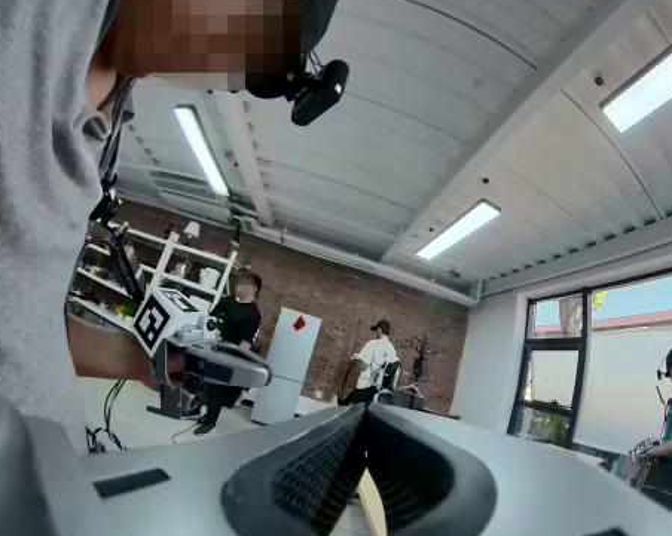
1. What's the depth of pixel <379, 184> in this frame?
~2.28 meters
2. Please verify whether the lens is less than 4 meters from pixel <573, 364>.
Yes
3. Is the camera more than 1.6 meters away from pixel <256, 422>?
Yes
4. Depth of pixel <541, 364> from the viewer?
~2.06 meters
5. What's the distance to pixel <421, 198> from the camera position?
~2.23 meters
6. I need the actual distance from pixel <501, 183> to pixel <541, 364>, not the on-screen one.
~2.45 meters
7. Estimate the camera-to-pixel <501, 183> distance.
~1.60 meters
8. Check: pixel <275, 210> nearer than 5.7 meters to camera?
Yes
